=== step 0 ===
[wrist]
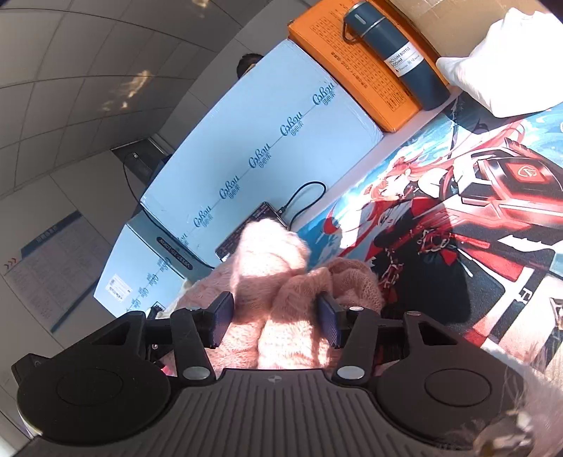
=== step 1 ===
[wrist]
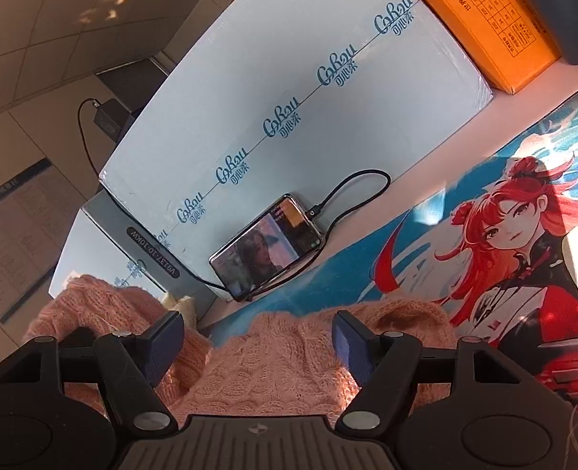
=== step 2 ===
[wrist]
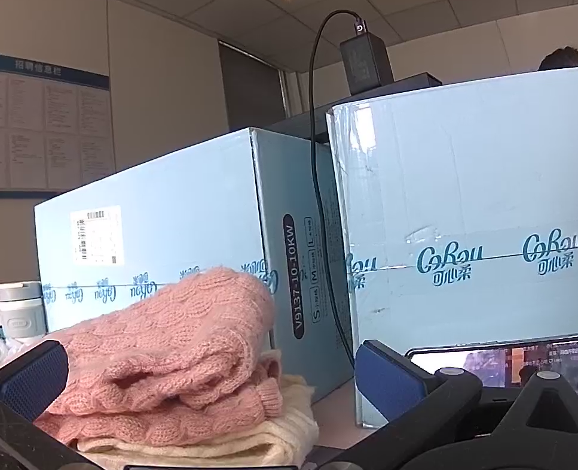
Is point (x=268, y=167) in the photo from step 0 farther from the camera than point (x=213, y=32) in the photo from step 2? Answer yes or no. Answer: No.
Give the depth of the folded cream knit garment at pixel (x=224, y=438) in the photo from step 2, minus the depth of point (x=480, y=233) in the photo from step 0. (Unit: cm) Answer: 13.6 cm.
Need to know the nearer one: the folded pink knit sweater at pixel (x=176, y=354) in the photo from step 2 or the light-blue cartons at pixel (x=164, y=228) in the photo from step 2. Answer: The folded pink knit sweater.
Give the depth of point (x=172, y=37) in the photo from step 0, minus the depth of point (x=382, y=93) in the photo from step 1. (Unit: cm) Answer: 178.8 cm.
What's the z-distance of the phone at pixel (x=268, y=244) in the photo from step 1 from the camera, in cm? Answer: 45.2 cm.
